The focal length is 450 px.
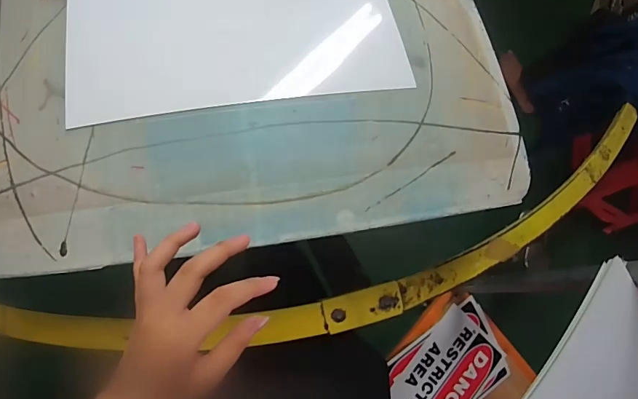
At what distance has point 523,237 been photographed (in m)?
0.618

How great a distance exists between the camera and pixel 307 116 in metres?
0.417

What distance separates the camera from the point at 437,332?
1180 mm

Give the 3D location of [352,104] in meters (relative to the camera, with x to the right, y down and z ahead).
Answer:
(0.034, -0.093, 0.434)

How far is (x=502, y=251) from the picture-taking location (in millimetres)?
607

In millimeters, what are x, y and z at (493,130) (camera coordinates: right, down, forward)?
(196, -75, 464)

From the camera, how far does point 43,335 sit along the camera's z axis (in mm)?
385

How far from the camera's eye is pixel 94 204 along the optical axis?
1.190 feet

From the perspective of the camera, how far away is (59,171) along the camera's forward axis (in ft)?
1.190

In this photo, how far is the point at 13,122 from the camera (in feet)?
1.182

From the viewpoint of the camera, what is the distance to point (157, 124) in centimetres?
38.6

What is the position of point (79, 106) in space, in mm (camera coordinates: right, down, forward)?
(-339, -137, 567)
